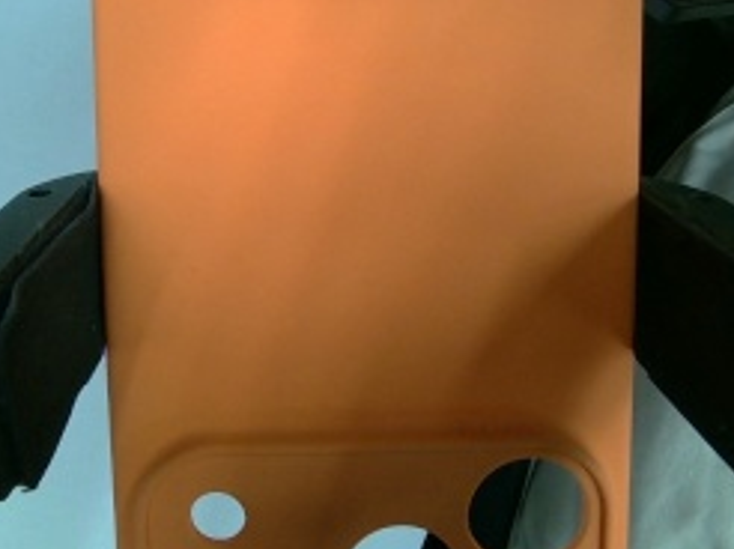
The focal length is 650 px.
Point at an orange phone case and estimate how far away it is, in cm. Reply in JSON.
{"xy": [368, 10], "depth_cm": 8.7}
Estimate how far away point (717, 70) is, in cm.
34.1
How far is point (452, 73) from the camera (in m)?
0.087
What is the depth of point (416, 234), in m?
0.089
